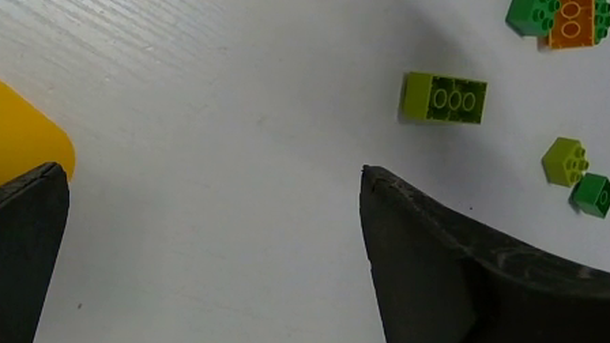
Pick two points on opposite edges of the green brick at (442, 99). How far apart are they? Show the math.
Physical span: about 3.1 cm
Endpoints: (440, 121), (446, 77)
Span in the image = sqrt((446 - 440)^2 + (121 - 77)^2) = 44 px
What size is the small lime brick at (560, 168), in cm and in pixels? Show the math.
Physical span: about 4.5 cm
Endpoints: (551, 183), (579, 141)
Span in the image = sqrt((579 - 551)^2 + (183 - 141)^2) = 50 px
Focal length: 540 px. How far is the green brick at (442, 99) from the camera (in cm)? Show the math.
Depth = focal length * physical span / span in the image = 540 * 3.1 / 44 = 38.0 cm
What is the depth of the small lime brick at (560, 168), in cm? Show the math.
Depth = focal length * physical span / span in the image = 540 * 4.5 / 50 = 48.6 cm
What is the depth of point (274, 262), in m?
0.34
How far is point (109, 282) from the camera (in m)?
0.28
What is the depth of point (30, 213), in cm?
12.3
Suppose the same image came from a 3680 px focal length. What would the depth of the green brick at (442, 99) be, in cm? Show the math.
Depth = focal length * physical span / span in the image = 3680 * 3.1 / 44 = 259.3 cm
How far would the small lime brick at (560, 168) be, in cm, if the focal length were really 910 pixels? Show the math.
Depth = focal length * physical span / span in the image = 910 * 4.5 / 50 = 81.9 cm
